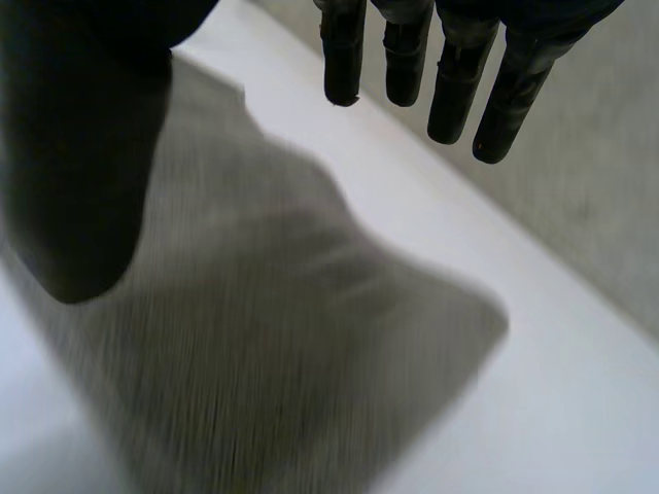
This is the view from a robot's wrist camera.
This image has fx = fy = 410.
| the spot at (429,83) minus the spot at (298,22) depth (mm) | -138 |
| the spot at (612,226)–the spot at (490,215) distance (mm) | 156 |
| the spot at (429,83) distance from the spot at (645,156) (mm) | 319 |
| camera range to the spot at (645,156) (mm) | 513 |
